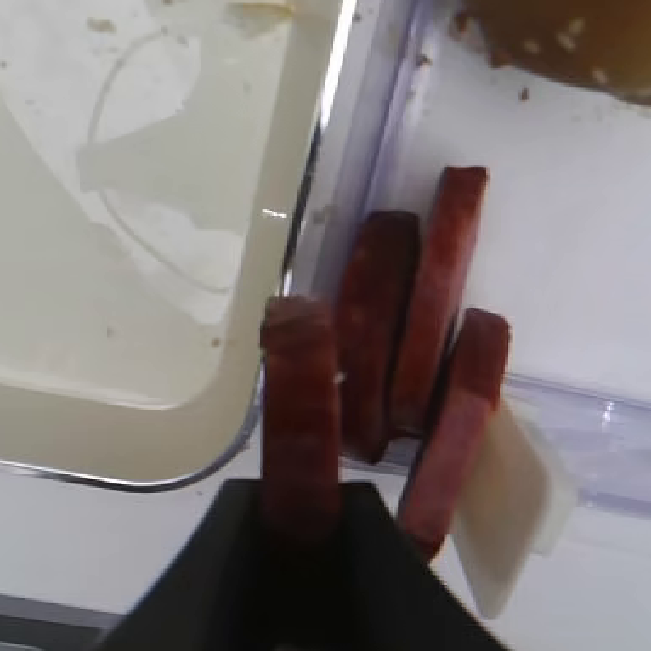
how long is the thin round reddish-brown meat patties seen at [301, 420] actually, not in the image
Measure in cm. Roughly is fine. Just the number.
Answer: 3
